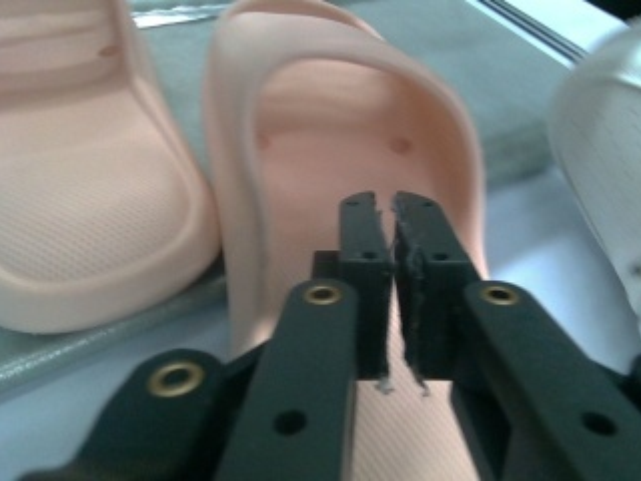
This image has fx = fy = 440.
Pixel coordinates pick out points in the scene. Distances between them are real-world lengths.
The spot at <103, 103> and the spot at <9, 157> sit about 4.9cm from each other.
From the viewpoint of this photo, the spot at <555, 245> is 21.2cm away.
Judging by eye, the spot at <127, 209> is 16.0cm from the camera.
